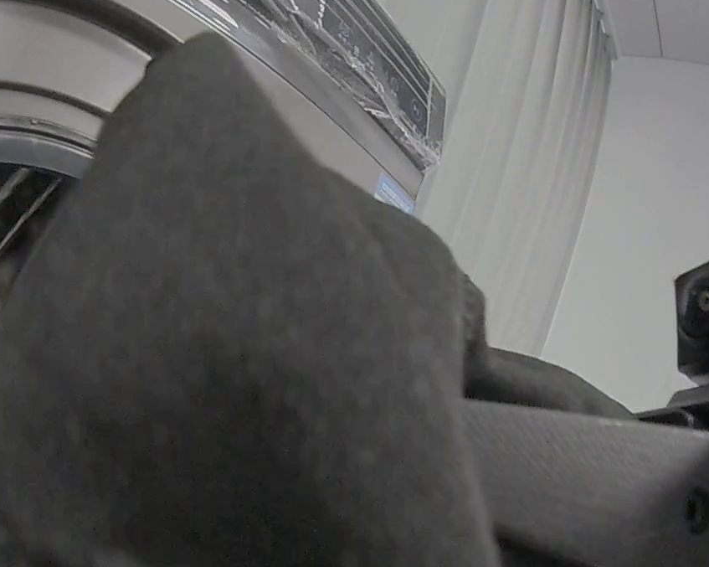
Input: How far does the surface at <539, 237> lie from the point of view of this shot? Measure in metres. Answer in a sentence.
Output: The distance from the camera to the surface at <539, 237> is 1.98 meters.
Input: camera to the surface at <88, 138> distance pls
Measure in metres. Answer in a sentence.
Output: From the viewpoint of this photo, the surface at <88, 138> is 0.20 meters away.
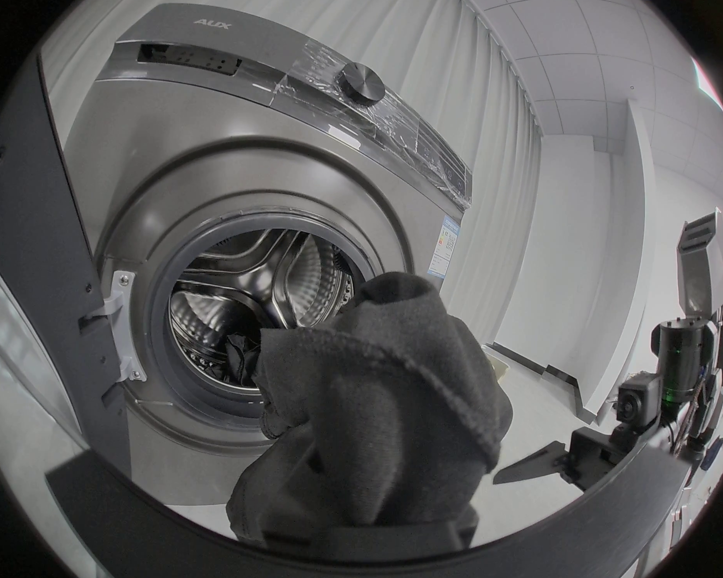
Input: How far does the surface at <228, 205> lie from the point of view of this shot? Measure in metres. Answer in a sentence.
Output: The distance from the camera to the surface at <228, 205> is 0.17 meters.
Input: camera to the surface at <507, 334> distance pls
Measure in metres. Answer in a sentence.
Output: From the viewpoint of this photo, the surface at <507, 334> is 1.99 meters away.
